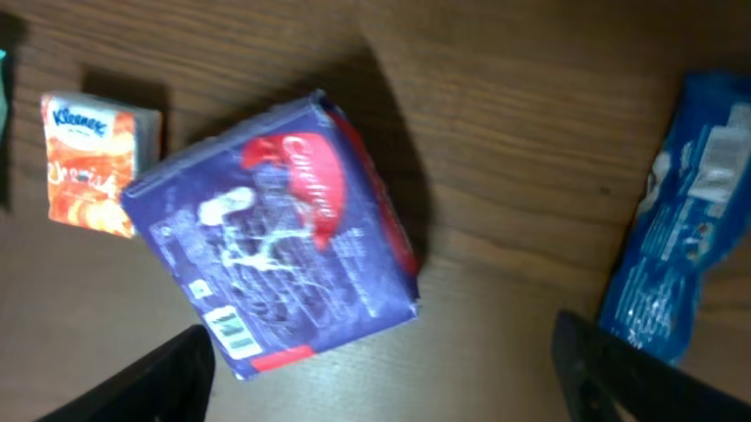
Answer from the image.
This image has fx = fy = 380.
**If someone at the camera is told to take the rightmost of the two, which do they pick, the purple pack seen at (259, 211) or the blue packet seen at (692, 211)?**
The blue packet

**If a flashlight at the purple pack seen at (259, 211) were aimed straight at the blue packet seen at (692, 211), which way across the photo would its beam point, right or left?**
Right

